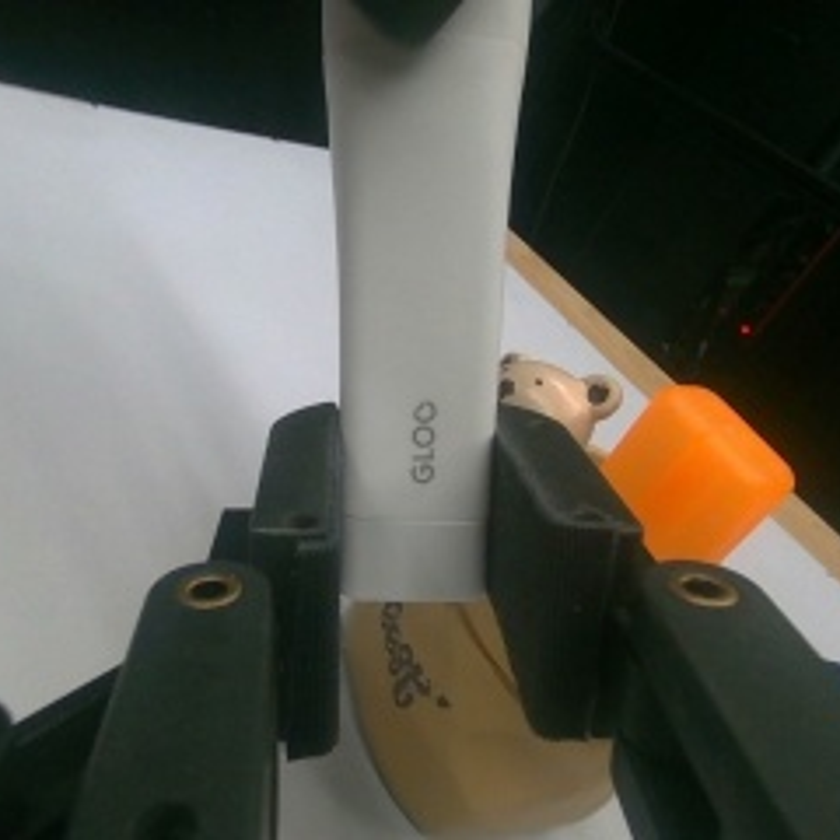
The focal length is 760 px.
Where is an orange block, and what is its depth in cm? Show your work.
Location: (698, 467)
Opposite edges: (636, 421), (747, 538)
Size in the image = √((747 − 636)² + (538 − 421)²) = 161 px
True size ≈ 2.7 cm
Depth = focal length × true size ÷ size in the image = 760 × 2.7 ÷ 161 = 12.7 cm
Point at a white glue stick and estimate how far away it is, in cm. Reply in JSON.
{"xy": [421, 264], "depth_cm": 8.5}
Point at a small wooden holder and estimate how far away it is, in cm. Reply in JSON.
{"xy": [463, 733], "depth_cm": 16.5}
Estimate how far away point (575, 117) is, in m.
1.440
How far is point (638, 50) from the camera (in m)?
1.345
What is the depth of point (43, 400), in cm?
24.8
